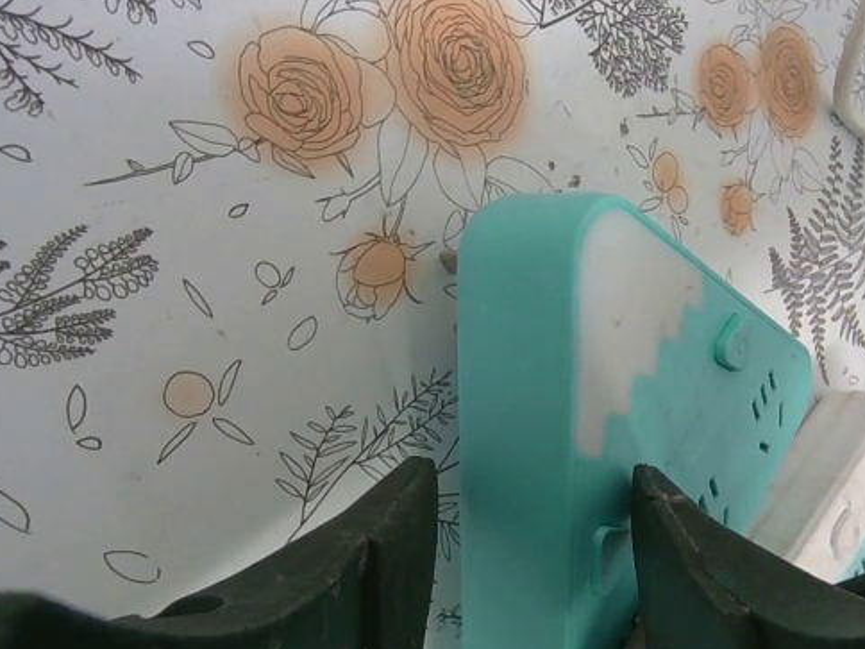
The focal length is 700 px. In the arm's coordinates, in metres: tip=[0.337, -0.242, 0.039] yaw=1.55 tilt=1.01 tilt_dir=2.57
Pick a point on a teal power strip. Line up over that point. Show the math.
Teal power strip: at (549, 494)
Going straight down, the gripper lands at: (529, 475)
Gap right in the picture ≈ -0.005 m (as if seen from straight overhead; perspective puts the point's pixel right of the landing spot)
Gap up in the picture ≈ -0.001 m
Picture right, in the arm's axes = (cos(yaw), sin(yaw)) = (cos(1.55), sin(1.55)) = (0.021, 1.000)
Picture up, in the arm's axes = (-sin(yaw), cos(yaw)) = (-1.000, 0.021)
Move = gap right · picture right + gap up · picture up = -0.005 · (0.021, 1.000) + (-0.001) · (-1.000, 0.021) = (0.001, -0.005) m
Goal = tip + move = (0.337, -0.242) + (0.001, -0.005) = (0.338, -0.247) m
Distance to move = √(0.001² + (-0.005)²) = 0.005 m
Already lined up (within 0.02 m)? 0.005 < 0.02, so yes
